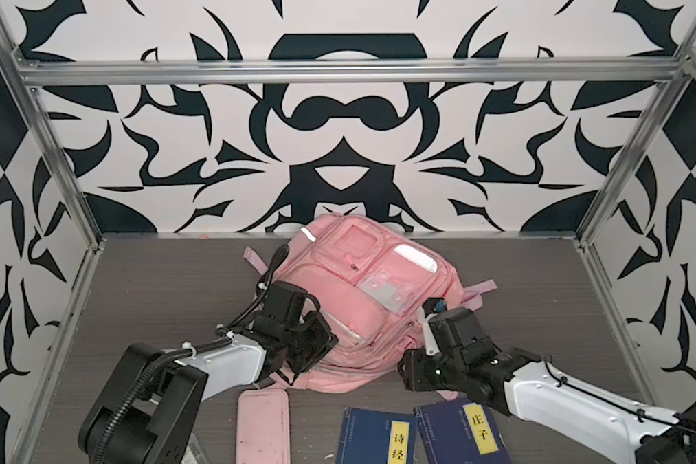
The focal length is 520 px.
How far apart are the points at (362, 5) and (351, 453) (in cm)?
76.7
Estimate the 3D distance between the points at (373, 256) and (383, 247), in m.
0.04
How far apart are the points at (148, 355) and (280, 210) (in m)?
0.75
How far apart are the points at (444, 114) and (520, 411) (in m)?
0.66
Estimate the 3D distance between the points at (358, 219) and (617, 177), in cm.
56.9
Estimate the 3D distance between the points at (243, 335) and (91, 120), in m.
0.63
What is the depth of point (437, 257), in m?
1.14
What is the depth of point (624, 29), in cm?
91.6
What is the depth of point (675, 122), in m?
1.02
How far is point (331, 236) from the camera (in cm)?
117.6
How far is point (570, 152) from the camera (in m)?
1.12
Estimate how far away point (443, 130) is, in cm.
108.0
